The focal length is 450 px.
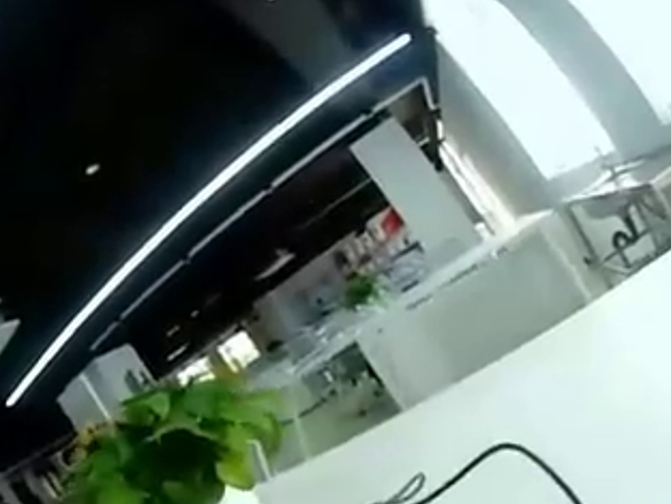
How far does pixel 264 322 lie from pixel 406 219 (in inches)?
82.08

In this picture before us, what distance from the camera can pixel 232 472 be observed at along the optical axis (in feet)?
1.790

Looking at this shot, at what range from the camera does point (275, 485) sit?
861 millimetres

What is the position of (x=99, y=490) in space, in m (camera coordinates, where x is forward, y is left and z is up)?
(0.487, 0.316, -0.310)

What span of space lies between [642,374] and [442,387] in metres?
0.501

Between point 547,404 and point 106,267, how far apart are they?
4059 mm

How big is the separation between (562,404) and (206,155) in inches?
133.91

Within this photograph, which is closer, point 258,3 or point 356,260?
point 258,3

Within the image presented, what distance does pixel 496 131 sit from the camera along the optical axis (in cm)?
415.1

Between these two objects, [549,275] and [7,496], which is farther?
[7,496]

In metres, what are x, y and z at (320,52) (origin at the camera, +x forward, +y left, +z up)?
(3.237, 0.067, 1.535)

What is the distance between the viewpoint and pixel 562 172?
3.066 metres

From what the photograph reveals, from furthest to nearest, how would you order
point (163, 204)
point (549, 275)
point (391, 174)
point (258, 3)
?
point (391, 174)
point (163, 204)
point (258, 3)
point (549, 275)

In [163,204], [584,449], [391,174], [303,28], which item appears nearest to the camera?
[584,449]

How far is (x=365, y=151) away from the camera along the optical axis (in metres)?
5.305

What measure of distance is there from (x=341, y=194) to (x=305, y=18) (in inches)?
123.17

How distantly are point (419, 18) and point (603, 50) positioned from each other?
2319 millimetres

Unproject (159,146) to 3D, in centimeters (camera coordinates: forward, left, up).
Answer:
(300.7, 119.9, 79.3)

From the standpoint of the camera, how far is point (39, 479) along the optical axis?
160.28 inches

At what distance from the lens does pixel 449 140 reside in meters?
5.937

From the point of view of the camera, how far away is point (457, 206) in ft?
16.879

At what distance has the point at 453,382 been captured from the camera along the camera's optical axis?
0.873 m
